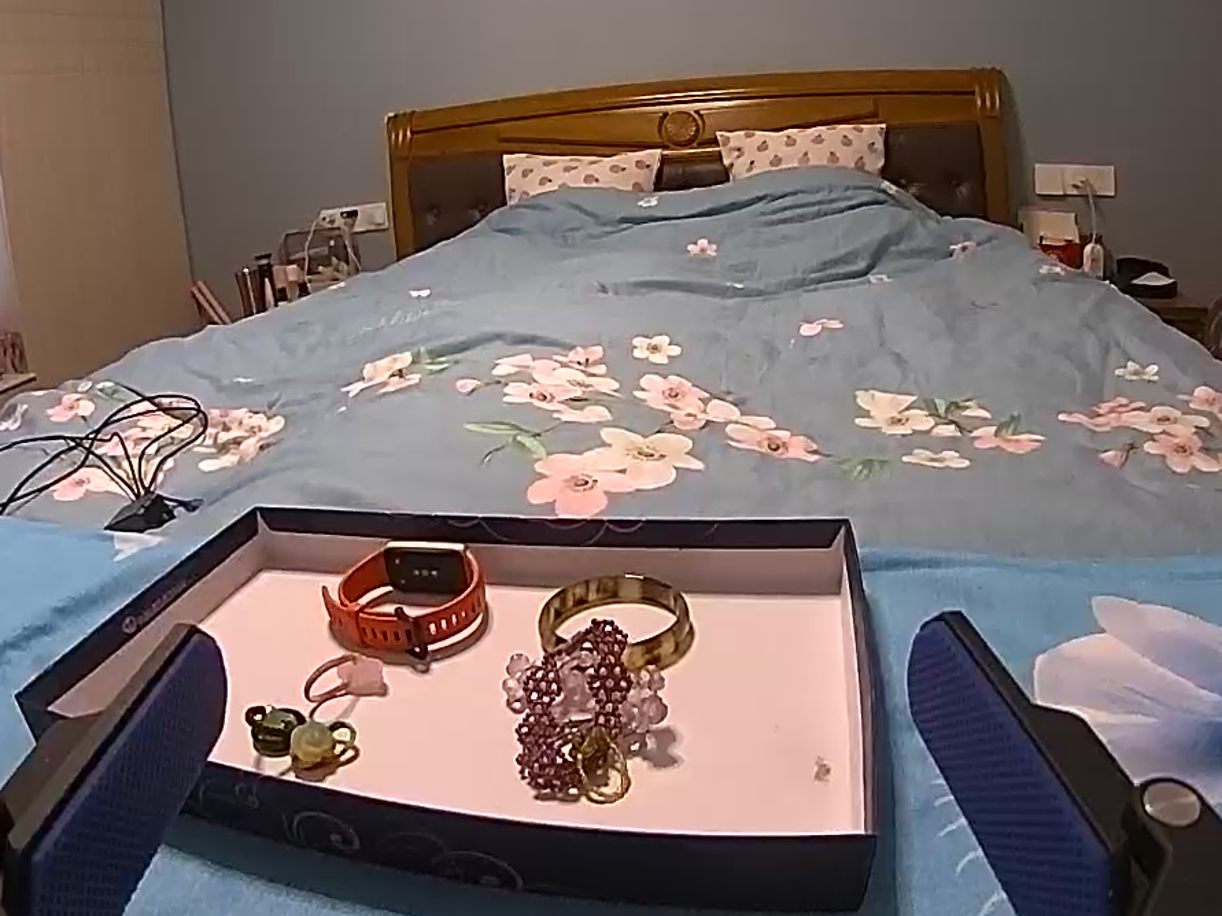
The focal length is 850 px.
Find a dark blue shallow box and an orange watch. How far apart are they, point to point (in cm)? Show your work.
Dark blue shallow box: pixel (752, 805), depth: about 23.4 cm
Orange watch: pixel (379, 638), depth: about 33.4 cm
Offset across the image: about 13.7 cm
Depth offset = 33.4 - 23.4 = 10.0 cm
Straight-line distance = sqrt(offset across the image^2 + depth offset^2) = sqrt(13.7^2 + 10.0^2) = 17.0 cm
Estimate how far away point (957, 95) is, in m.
1.97
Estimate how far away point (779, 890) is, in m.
0.19
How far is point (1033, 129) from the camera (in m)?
1.99
